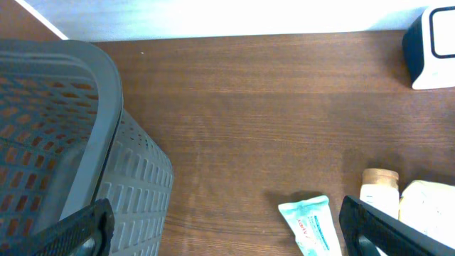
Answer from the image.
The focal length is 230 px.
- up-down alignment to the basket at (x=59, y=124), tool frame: down by 0.10 m
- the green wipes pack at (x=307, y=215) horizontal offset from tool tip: right by 0.12 m
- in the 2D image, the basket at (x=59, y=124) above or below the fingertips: above
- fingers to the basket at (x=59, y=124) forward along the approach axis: 0.29 m
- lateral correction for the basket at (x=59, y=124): left
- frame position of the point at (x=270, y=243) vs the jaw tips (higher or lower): lower
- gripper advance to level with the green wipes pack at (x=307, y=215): 0.19 m
